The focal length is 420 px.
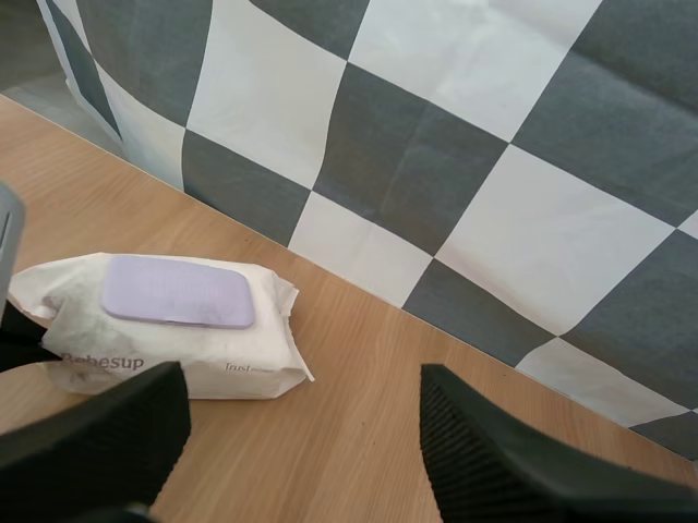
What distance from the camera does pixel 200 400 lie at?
1.174ft

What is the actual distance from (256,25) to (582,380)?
1.665 ft

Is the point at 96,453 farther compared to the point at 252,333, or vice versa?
the point at 252,333

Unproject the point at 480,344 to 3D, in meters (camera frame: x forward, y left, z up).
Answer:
(0.508, -0.155, -0.095)

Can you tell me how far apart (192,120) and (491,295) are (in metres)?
0.382

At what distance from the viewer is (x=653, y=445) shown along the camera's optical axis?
0.506 meters

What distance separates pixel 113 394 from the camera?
8.9cm

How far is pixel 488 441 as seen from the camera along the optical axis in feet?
0.242

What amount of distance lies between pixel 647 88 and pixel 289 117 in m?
0.305

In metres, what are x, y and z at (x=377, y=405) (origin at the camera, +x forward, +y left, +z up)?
(0.415, -0.026, -0.138)

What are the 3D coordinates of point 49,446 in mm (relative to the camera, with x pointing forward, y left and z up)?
(66, 47, -28)

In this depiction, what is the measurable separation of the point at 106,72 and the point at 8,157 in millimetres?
141

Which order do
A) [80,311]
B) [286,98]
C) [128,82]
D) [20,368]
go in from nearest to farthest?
[80,311], [20,368], [286,98], [128,82]

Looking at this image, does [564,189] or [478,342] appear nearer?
[564,189]

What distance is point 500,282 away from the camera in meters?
0.442

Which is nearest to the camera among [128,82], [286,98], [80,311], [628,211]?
[80,311]

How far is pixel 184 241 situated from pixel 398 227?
0.776 ft

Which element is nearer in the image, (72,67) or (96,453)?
(96,453)

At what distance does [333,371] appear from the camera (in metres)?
0.423

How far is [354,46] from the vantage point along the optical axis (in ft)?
1.168

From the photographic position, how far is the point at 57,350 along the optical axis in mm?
274

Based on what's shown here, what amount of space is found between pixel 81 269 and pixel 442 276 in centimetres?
34.3

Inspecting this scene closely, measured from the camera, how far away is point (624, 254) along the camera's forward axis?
37.5 cm
